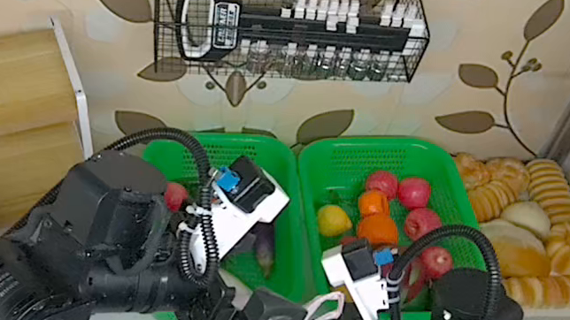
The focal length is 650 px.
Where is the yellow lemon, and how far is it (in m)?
(333, 221), 1.090 m
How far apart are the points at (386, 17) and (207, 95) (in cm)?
37.2
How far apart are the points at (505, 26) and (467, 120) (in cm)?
18.8
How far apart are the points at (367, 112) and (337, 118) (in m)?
0.053
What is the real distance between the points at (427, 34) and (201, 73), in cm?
39.7
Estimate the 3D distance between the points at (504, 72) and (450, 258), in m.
0.340
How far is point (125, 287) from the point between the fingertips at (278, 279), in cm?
16.8
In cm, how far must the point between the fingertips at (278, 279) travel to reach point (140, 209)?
19.6
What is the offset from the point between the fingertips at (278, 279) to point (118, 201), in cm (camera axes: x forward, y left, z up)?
-15.7, 12.7, 6.3
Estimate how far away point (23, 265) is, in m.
0.430
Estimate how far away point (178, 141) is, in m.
0.514
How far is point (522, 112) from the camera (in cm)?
115.7
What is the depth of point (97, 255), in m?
0.437
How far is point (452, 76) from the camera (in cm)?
110.3
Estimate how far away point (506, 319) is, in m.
0.537
